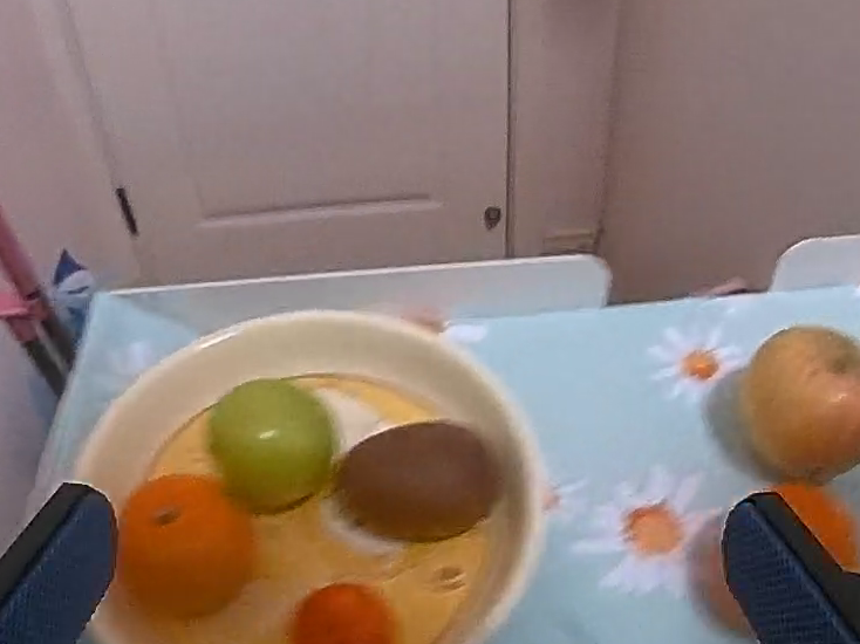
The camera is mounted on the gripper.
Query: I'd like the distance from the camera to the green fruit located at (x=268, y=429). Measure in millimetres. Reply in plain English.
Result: From the lens, the green fruit located at (x=268, y=429) is about 278 mm away.
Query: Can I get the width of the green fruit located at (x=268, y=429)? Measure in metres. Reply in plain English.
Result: A grasp on the green fruit located at (x=268, y=429) requires a jaw opening of about 0.050 m.
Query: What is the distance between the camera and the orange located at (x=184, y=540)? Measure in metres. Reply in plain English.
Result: From the viewpoint of this photo, the orange located at (x=184, y=540) is 0.244 m away.
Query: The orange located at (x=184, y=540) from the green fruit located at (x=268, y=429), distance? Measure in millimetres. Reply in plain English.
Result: Measured in 3D, the distance from the orange located at (x=184, y=540) to the green fruit located at (x=268, y=429) is 57 mm.
